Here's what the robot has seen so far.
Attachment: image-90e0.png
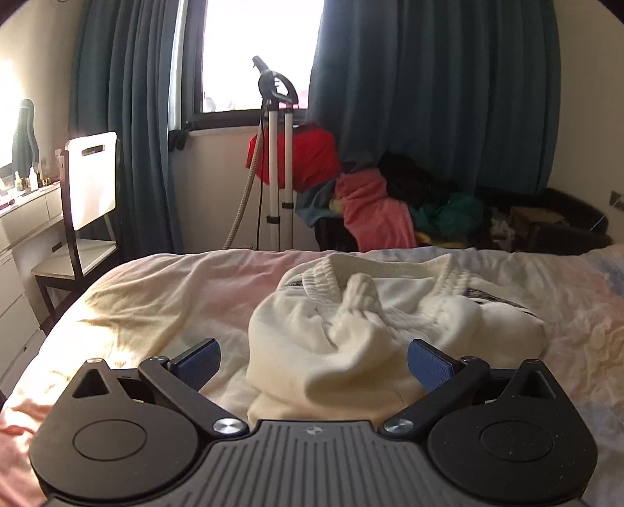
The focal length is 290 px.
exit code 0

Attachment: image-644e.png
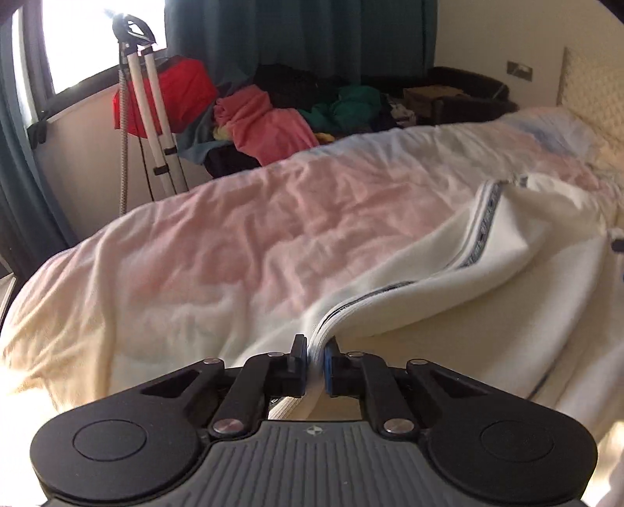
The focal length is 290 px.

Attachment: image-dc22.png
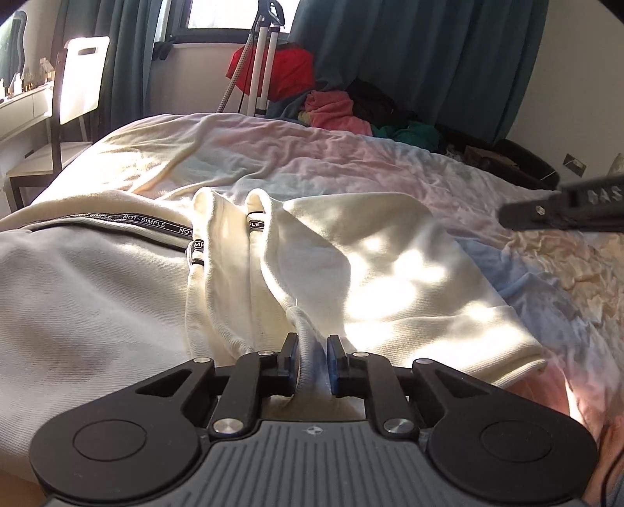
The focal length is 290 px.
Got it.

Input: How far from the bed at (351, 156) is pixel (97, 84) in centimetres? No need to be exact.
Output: 120 centimetres
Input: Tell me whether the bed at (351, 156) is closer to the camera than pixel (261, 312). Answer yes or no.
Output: No
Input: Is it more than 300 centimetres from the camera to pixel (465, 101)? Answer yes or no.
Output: No
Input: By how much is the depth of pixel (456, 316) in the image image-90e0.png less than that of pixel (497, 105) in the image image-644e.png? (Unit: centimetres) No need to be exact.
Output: 75 centimetres
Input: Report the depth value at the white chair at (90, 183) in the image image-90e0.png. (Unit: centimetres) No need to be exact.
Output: 85 centimetres
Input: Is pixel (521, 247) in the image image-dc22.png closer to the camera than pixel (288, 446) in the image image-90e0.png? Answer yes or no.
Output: No
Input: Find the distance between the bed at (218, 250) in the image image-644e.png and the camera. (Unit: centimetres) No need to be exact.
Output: 28 centimetres
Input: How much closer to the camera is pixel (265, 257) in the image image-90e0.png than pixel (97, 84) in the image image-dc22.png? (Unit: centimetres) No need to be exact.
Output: 31 centimetres
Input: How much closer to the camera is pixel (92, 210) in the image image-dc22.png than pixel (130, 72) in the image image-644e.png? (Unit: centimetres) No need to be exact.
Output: 34 centimetres
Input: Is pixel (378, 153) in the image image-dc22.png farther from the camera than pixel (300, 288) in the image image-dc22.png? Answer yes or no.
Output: Yes
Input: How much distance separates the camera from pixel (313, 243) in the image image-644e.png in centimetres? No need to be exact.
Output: 30 centimetres
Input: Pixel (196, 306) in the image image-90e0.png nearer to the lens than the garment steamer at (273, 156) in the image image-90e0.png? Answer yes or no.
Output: Yes
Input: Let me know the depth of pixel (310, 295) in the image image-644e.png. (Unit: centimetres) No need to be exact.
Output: 26 centimetres
